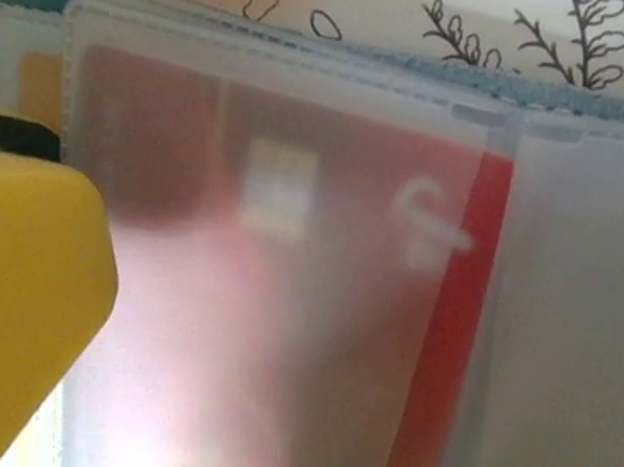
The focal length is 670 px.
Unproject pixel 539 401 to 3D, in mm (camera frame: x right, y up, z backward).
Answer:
(26, -19, -72)

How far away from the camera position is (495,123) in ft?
0.224

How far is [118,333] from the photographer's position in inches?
3.72

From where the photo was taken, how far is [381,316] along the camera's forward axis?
0.251ft

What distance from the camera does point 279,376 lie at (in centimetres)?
8.4

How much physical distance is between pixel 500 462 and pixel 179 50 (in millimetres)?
63

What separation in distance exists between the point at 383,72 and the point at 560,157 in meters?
0.024

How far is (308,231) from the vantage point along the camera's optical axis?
0.078m

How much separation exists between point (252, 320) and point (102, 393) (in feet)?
0.100

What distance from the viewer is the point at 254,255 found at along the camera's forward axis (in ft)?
0.266

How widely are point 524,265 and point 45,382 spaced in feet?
0.159

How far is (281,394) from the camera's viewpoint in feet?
0.278

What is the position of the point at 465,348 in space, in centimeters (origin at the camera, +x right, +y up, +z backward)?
(1.7, -1.3, -7.4)

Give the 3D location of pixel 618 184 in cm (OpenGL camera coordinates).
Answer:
(3.1, 0.5, -6.4)

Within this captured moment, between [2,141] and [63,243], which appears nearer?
[63,243]

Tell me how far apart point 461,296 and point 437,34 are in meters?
0.030

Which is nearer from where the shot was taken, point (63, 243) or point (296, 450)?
point (63, 243)

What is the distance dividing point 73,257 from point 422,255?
0.035 m

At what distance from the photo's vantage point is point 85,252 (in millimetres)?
68

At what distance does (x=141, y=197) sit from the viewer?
87 millimetres
